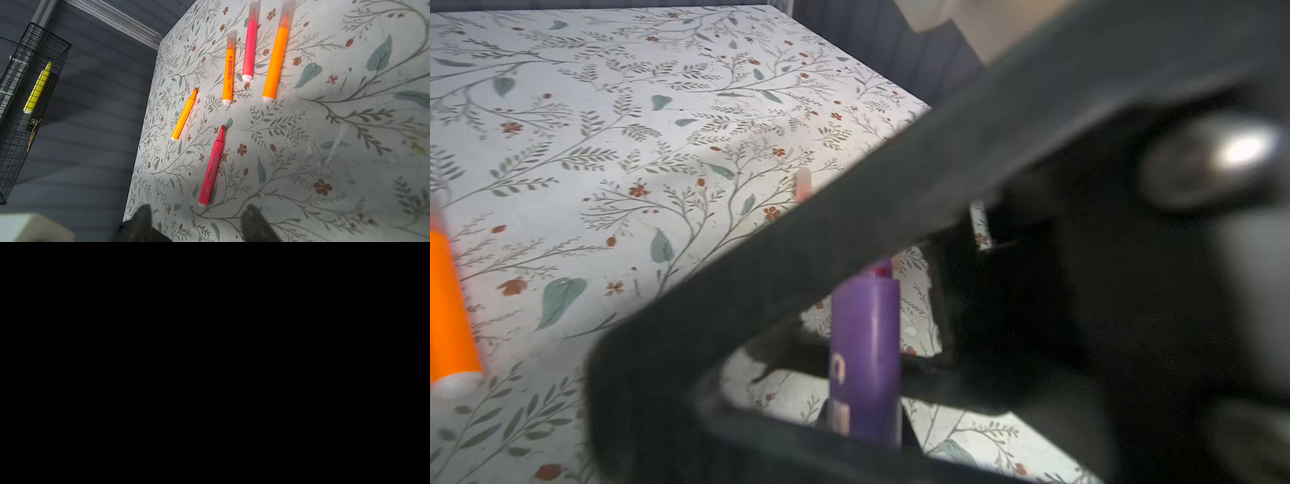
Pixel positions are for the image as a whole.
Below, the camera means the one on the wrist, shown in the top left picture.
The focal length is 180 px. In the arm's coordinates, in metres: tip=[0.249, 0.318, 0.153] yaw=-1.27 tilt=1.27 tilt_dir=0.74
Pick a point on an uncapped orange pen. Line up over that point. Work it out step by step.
Uncapped orange pen: pixel (184, 114)
Where the gripper would land: (319, 223)
Error right in the picture ~ -0.201 m
Error up in the picture ~ 0.205 m
Picture right, in the arm's axes = (cos(yaw), sin(yaw)) = (cos(-1.27), sin(-1.27)) = (0.296, -0.955)
Picture up, in the arm's axes = (-sin(yaw), cos(yaw)) = (0.955, 0.296)
Move = error right * picture right + error up * picture up = -0.201 * (0.296, -0.955) + 0.205 * (0.955, 0.296) = (0.136, 0.253) m
New position = tip + move = (0.249, 0.318) + (0.136, 0.253) = (0.385, 0.571) m
Distance to move = sqrt(0.136**2 + 0.253**2) = 0.287 m
Already lined up (within 0.02 m)? 0.287 >= 0.02, so no
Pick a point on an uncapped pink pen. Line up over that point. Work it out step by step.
Uncapped pink pen: pixel (213, 167)
Where the gripper would land: (319, 223)
Error right in the picture ~ -0.125 m
Error up in the picture ~ 0.077 m
Picture right, in the arm's axes = (cos(yaw), sin(yaw)) = (cos(-1.27), sin(-1.27)) = (0.296, -0.955)
Picture up, in the arm's axes = (-sin(yaw), cos(yaw)) = (0.955, 0.296)
Move = error right * picture right + error up * picture up = -0.125 * (0.296, -0.955) + 0.077 * (0.955, 0.296) = (0.037, 0.142) m
New position = tip + move = (0.249, 0.318) + (0.037, 0.142) = (0.286, 0.460) m
Distance to move = sqrt(0.037**2 + 0.142**2) = 0.147 m
Already lined up (within 0.02 m)? 0.147 >= 0.02, so no
